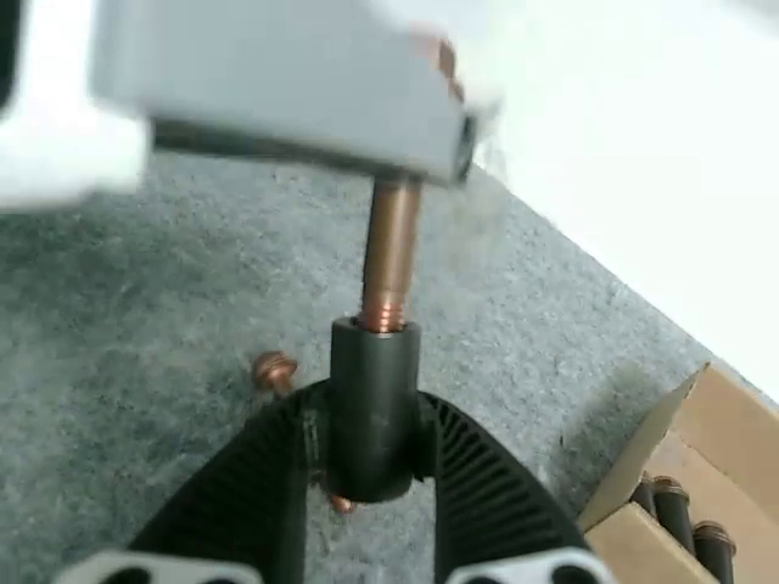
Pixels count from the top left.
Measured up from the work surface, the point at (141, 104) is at 6.5 in.
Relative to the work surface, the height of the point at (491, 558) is 5.0 in.
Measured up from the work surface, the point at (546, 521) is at 5.1 in.
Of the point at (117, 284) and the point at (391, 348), the point at (117, 284) is lower.
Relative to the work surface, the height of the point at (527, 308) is 0.0 in.
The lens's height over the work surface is 7.6 in.
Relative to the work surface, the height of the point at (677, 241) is 2.0 in.
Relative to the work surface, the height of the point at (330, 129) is 6.3 in.
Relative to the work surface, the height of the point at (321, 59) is 6.6 in.
